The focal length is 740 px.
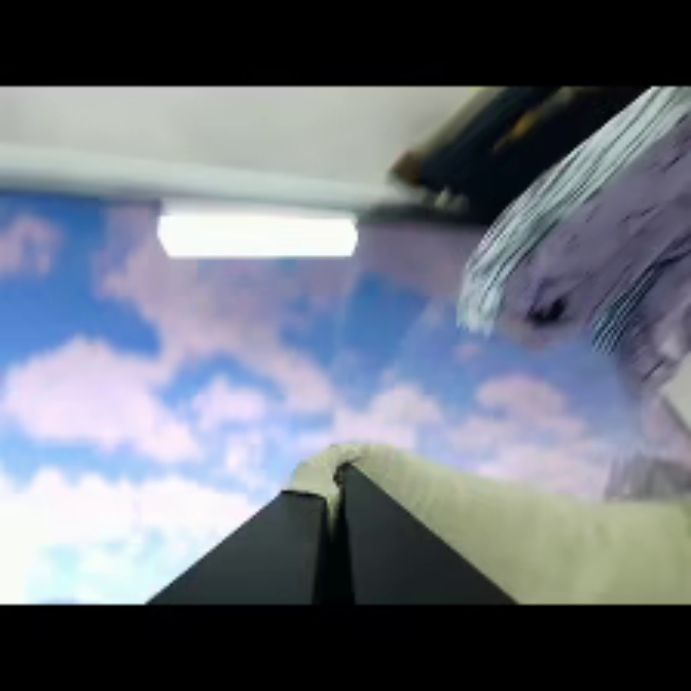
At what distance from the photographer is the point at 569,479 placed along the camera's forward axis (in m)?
0.927

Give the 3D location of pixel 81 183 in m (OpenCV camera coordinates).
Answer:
(-0.302, -0.219, 0.930)

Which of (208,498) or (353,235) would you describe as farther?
(353,235)

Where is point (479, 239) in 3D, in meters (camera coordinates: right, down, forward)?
(0.264, -0.199, 1.242)

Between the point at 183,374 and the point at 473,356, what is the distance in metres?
0.423

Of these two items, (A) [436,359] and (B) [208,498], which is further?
(A) [436,359]

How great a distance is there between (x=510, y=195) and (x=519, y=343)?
9.86 inches

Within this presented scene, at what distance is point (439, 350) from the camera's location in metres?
1.007

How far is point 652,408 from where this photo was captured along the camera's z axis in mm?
1110

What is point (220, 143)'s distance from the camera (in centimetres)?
112.8

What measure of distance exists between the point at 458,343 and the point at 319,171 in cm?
38.4

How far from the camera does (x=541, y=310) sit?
104.4 centimetres

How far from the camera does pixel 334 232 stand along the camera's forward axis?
1.109 m

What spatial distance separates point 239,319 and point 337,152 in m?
0.485

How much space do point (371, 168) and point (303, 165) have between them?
0.136 metres

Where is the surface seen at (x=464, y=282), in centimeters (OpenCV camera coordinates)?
(21.7, -11.5, 113.0)

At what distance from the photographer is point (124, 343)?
2.620ft

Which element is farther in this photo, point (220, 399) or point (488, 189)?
point (488, 189)

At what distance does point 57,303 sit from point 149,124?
39.9 centimetres

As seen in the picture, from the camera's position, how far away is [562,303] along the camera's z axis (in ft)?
3.380

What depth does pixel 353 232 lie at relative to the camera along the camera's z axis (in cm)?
112.9
